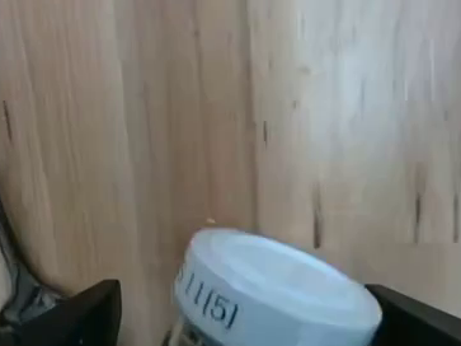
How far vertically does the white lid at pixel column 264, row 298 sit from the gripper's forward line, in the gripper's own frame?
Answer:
0.016 meters up
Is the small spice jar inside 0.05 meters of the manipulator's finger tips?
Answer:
Yes
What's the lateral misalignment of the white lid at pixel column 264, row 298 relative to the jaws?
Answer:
0.001 meters right
